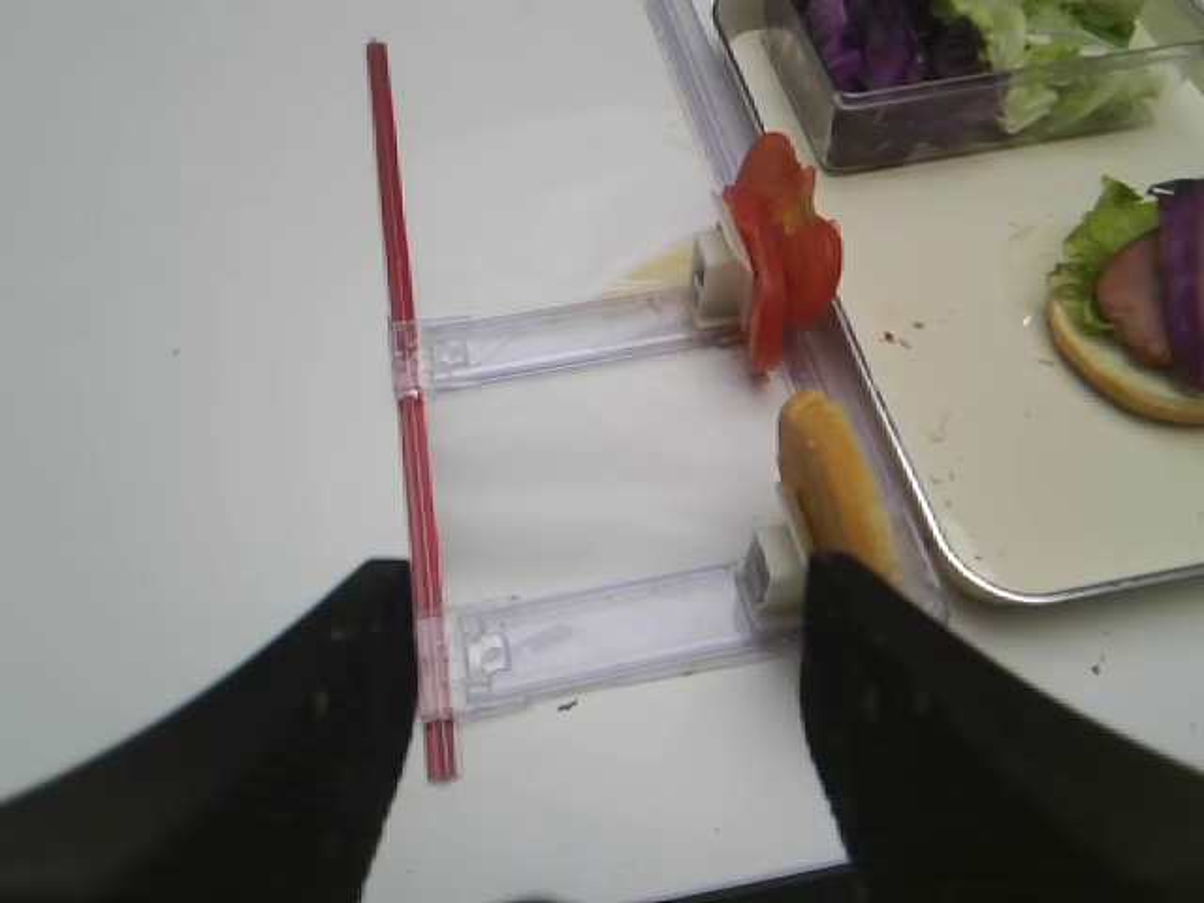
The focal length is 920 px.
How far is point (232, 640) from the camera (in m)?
0.339
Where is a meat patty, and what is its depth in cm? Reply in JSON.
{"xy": [1125, 290], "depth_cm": 37.7}
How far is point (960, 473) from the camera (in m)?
0.368
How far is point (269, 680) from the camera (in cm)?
8.5
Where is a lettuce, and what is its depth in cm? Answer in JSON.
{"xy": [1122, 215], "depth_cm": 40.6}
